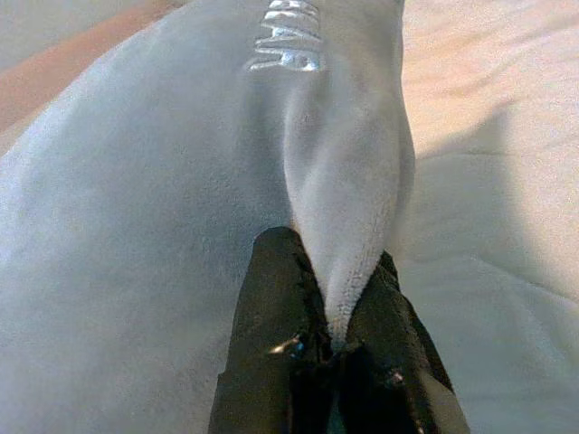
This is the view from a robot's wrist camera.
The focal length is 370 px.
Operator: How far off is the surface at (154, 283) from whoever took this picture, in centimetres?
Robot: 9.8 cm
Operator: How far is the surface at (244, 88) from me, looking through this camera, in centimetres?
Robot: 12.3 cm
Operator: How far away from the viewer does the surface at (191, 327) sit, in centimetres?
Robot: 8.7 cm
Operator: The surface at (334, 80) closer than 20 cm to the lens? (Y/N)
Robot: Y
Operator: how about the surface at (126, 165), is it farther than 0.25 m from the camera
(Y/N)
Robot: N
